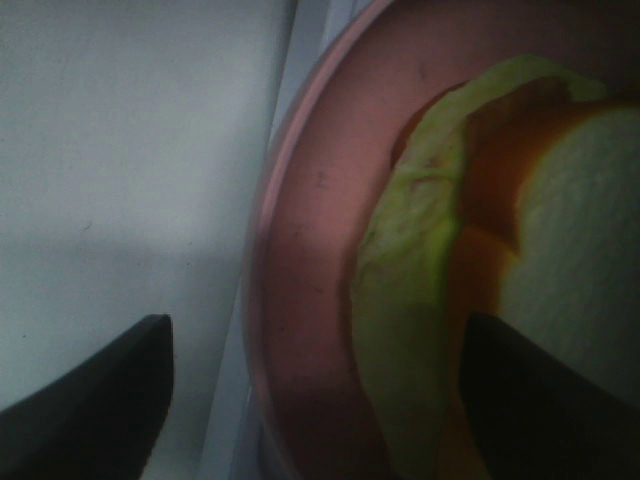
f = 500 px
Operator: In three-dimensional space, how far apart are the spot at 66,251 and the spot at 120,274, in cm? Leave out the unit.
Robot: 2.1
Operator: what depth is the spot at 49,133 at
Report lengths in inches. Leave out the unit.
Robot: 7.1
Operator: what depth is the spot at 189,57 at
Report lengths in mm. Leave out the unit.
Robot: 198
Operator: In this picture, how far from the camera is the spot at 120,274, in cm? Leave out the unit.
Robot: 19.7
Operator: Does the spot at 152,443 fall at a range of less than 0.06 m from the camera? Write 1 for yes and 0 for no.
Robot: 0
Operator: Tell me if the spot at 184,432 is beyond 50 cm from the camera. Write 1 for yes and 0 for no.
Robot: 0
